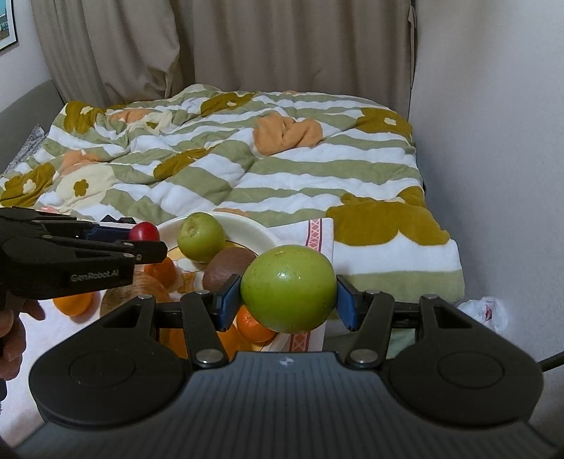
the large green fruit located at (288,287) physical width (centimeters): 4.7
estimated depth of the large green fruit located at (288,287) (centimeters): 11.5
distant one of the plate located at (258,232), the white cloth located at (318,233): white cloth
